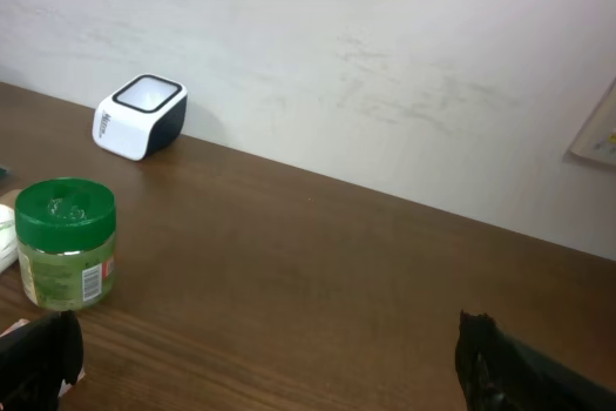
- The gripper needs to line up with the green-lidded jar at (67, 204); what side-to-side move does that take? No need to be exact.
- left by 14 cm
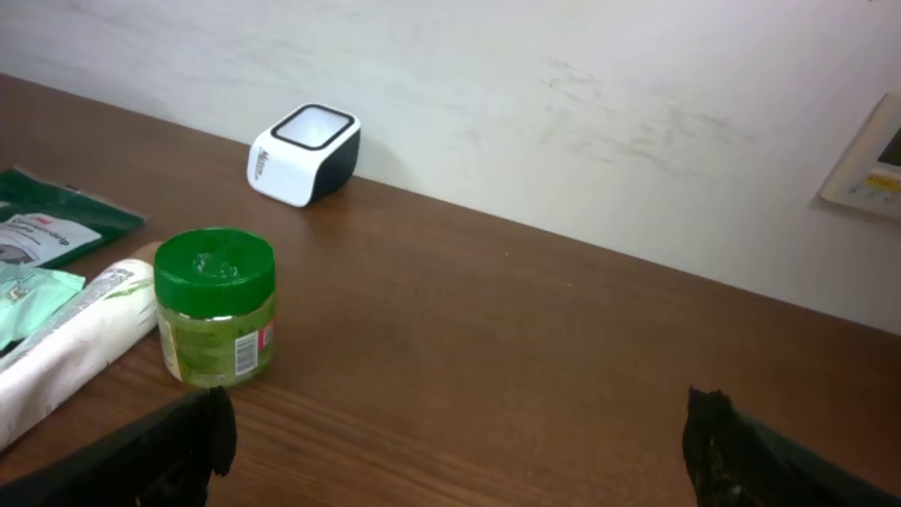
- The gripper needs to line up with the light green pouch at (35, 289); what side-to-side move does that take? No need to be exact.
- left by 25 cm
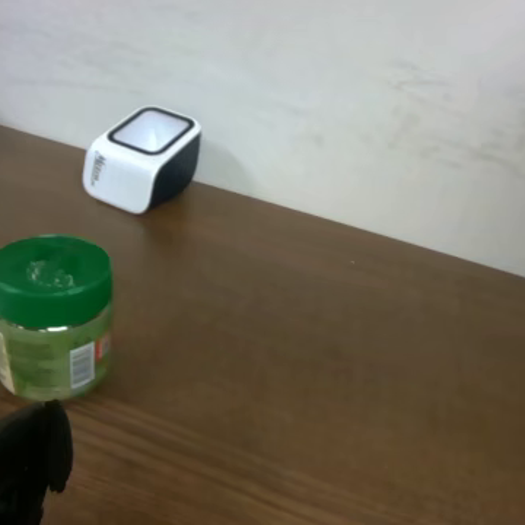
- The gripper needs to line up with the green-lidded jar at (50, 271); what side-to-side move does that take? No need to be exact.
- left by 14 cm
